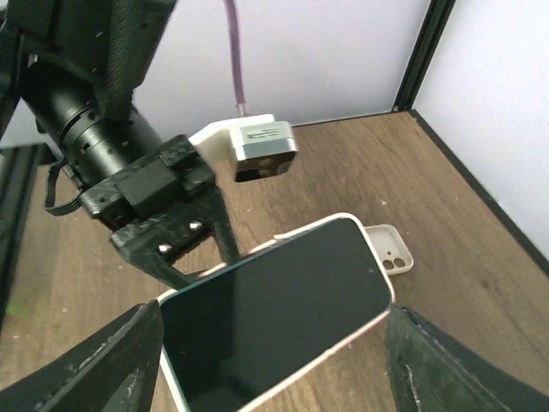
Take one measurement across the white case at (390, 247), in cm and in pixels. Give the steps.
Real span ≈ 7.9 cm
Edges: (379, 225), (403, 272)
Apparent span = √((403 - 379)² + (272 - 225)²) = 53 px
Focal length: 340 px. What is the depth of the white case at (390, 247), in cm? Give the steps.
Distance from the camera = focal length · real span / apparent span = 340 · 7.9 / 53 = 50.7 cm
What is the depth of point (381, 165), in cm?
59.1
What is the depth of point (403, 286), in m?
0.45
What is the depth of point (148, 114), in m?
0.62
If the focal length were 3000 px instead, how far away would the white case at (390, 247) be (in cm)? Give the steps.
Distance from the camera = focal length · real span / apparent span = 3000 · 7.9 / 53 = 447.2 cm
